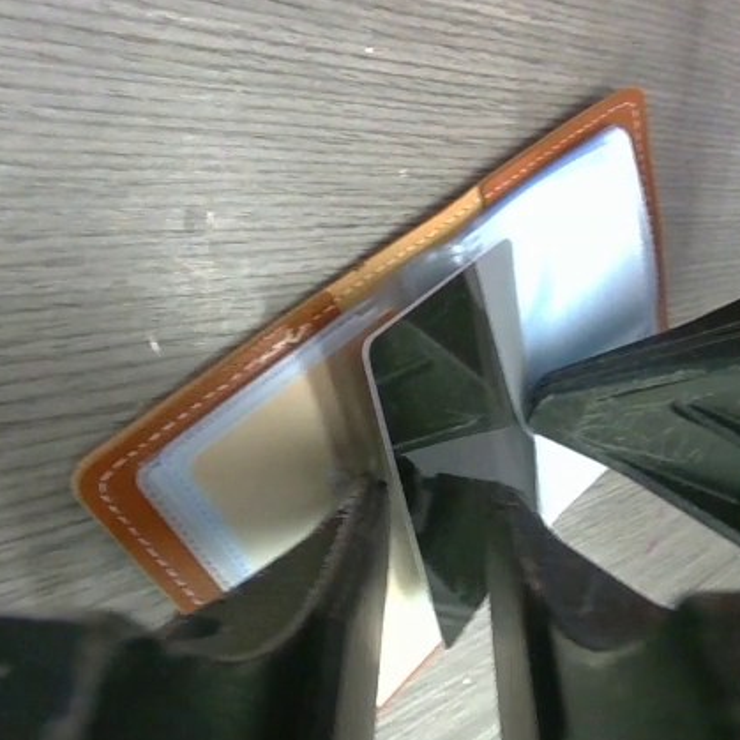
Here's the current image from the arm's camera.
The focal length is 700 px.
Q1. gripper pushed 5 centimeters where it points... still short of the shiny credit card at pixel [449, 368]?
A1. nope

